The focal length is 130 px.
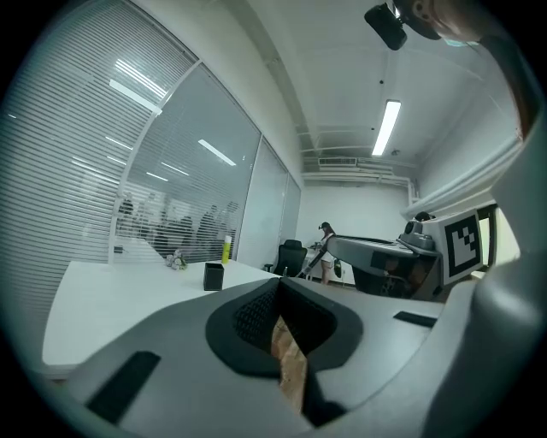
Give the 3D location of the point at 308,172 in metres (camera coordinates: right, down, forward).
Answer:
(0.957, -1.260, 3.422)

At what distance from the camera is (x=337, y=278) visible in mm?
2936

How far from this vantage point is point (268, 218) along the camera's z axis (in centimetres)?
191.8

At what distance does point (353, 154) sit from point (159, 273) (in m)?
4.073

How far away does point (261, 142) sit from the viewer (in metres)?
1.551

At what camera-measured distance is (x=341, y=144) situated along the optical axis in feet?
8.814

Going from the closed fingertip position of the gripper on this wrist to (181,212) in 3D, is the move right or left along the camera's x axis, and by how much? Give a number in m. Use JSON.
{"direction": "left", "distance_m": 0.652}

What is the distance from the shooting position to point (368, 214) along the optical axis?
2.906 metres

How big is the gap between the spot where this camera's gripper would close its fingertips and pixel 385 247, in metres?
0.116

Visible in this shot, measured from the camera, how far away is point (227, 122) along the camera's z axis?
3.344ft

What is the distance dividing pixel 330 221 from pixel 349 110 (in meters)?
2.531

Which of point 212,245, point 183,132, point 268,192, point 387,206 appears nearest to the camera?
point 183,132

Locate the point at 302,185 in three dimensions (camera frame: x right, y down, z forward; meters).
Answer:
(0.803, -0.917, 3.546)

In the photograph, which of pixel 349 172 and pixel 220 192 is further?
pixel 349 172

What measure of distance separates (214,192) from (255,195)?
617mm

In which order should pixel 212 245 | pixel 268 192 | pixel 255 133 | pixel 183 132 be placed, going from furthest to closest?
1. pixel 268 192
2. pixel 255 133
3. pixel 212 245
4. pixel 183 132

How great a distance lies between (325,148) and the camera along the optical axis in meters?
2.577

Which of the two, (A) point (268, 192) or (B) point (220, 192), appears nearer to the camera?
(B) point (220, 192)

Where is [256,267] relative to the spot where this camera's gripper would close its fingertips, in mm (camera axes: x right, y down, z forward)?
(-255, 642, 1610)

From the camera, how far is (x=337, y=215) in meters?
3.178

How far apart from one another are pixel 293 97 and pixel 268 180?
1.763m

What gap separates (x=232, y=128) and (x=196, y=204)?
2.650 ft

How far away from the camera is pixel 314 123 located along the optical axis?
7.310 ft

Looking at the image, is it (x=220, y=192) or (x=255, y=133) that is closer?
(x=220, y=192)

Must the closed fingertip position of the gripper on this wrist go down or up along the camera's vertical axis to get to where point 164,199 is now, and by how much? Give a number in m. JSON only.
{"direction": "up", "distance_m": 0.166}

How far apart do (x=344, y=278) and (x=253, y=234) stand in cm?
276.4

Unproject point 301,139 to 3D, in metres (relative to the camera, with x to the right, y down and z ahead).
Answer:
(0.662, -1.953, 2.884)
